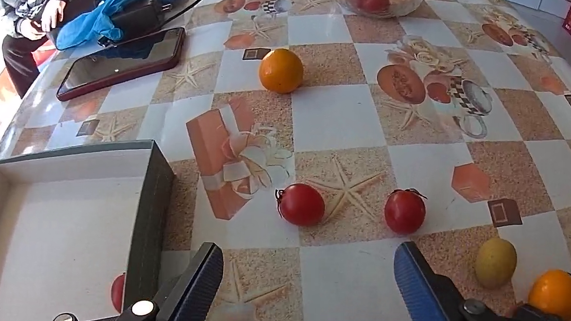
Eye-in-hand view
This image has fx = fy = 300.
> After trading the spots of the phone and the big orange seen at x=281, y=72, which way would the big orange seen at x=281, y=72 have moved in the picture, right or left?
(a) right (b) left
(b)
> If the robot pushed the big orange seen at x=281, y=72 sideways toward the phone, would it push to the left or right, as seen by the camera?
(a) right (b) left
(b)
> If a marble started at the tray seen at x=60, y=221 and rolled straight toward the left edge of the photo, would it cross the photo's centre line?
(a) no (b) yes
(a)
